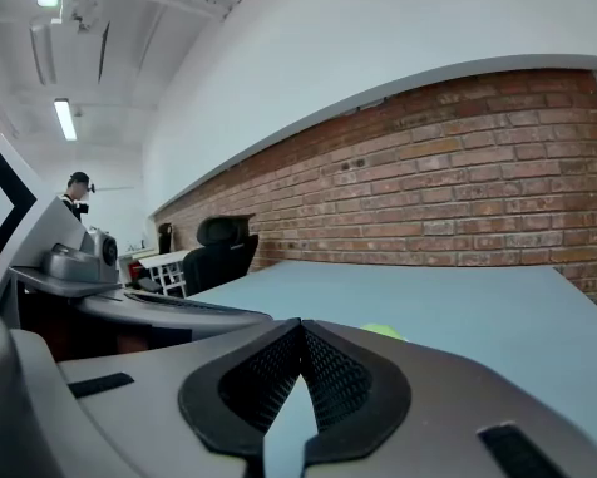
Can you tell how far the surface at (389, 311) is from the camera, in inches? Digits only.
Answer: 17
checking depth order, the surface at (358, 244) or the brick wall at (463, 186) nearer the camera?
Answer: brick wall at (463, 186)
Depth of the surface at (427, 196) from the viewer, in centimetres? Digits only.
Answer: 58
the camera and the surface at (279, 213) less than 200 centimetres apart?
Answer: yes
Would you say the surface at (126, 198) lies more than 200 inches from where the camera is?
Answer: no
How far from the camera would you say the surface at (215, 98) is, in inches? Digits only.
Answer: 43
